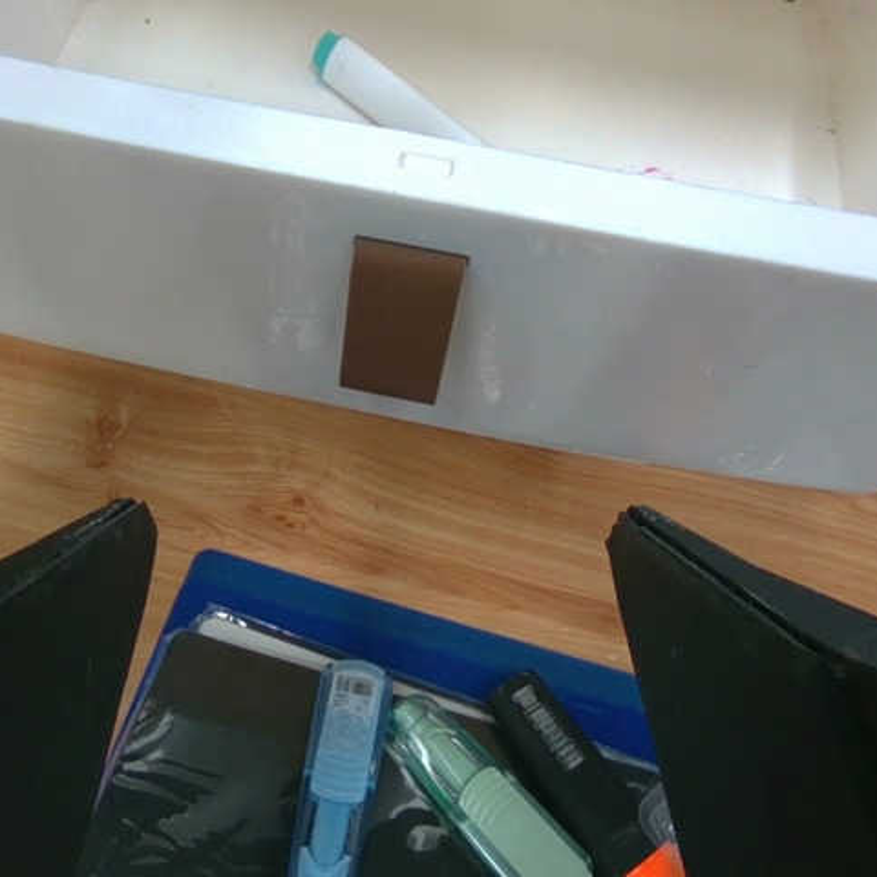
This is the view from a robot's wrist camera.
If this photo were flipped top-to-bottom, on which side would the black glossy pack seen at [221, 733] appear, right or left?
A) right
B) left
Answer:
B
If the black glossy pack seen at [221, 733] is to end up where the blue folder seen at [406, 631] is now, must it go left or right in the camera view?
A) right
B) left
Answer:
A
